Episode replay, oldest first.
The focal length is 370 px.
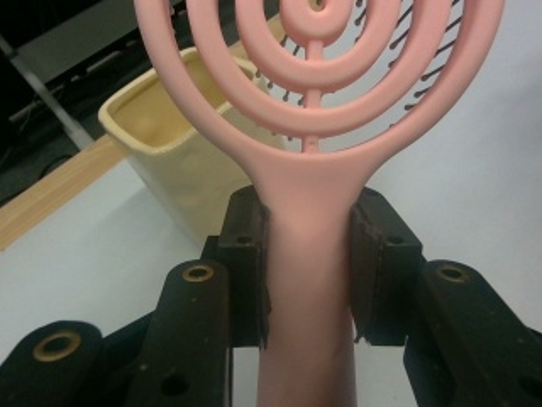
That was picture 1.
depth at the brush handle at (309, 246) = 7.9cm
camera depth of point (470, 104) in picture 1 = 30.2cm
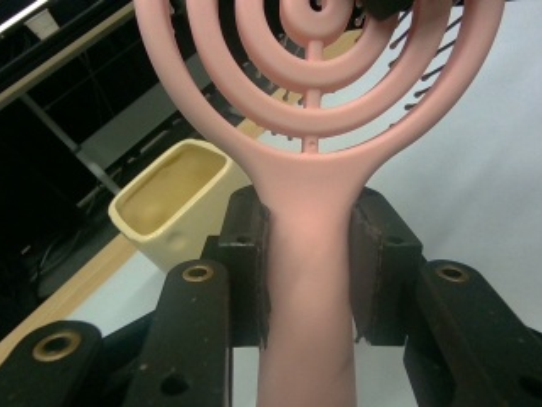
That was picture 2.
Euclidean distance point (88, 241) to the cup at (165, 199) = 170.1cm
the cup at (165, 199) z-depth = 28.9cm
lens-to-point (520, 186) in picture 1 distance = 24.6cm
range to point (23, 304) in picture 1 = 28.6cm
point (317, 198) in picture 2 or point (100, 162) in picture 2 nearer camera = Point (317, 198) in picture 2
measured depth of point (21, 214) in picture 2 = 152.5cm
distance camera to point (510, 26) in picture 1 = 35.1cm
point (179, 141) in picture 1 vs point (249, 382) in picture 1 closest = Point (179, 141) in picture 1
